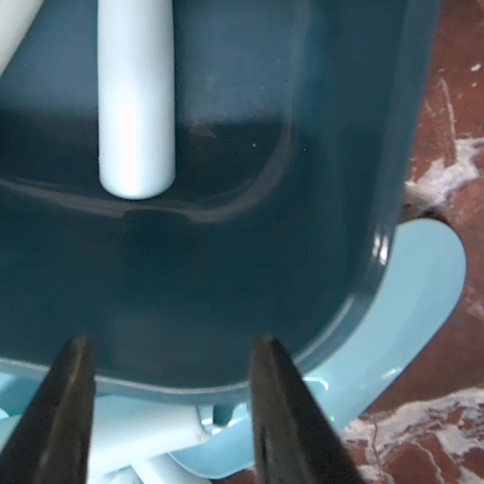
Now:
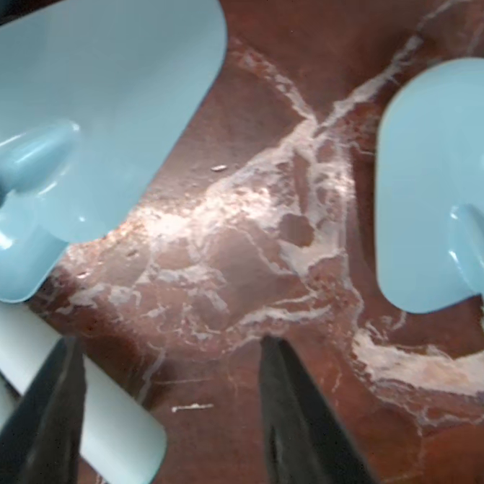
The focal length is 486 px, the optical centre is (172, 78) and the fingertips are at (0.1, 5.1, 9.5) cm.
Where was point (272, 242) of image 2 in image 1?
[453, 466]
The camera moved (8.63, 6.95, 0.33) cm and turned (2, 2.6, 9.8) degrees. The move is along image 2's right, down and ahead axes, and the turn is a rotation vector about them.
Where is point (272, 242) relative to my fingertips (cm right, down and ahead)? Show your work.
In image 1: (453, 466)
Lens distortion: small
With the camera's turn undone = (453, 466) rotated by (-2, -2.6, -9.8) degrees = (494, 431)
Disparity in x = 494 − 272 = 222 px
Pixels from centre = 494 − 172 = 322 px
Depth = (focal length × move right − pixels from centre × move ahead) ÷ disparity = (486 × 8.63 − 322 × 0.33) ÷ 222 = (4194.18 − 106.26) ÷ 222 = 4087.92 ÷ 222 = 18.4 cm
Right of the camera ≈ 3.8 cm
Down from the camera ≈ 5.8 cm
From the fingertips = (right, down, depth) − fingertips = (3.8, 5.8, 18.4) − (0.1, 5.1, 9.5) = (3.7, 0.7, 8.9) cm
Between the fingers? no
